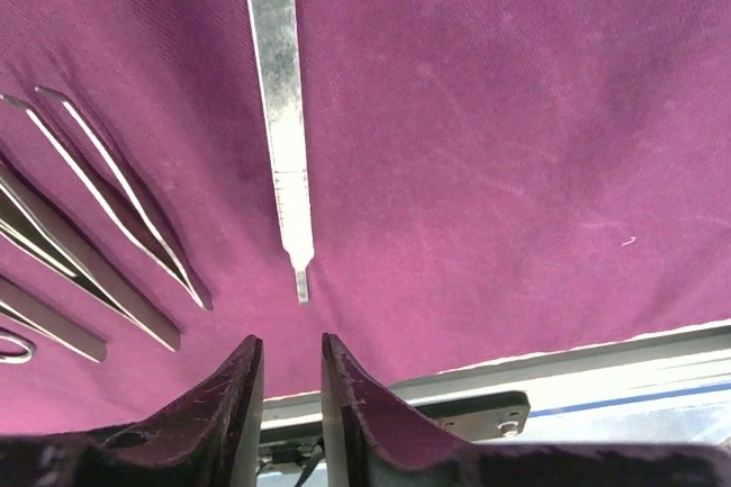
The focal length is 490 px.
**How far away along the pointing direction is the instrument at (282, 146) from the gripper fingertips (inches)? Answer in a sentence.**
The forward offset of the instrument at (282, 146) from the gripper's fingertips along the gripper's axis is 0.8 inches.

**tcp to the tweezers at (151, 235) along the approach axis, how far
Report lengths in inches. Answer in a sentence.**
The axial distance from the jaws to the tweezers at (151, 235) is 0.9 inches.

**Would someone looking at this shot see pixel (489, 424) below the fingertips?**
Yes.

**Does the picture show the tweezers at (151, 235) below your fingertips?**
No.

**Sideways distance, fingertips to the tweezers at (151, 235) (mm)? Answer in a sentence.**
Measured sideways from the fingers, the position of the tweezers at (151, 235) is 42 millimetres to the left.

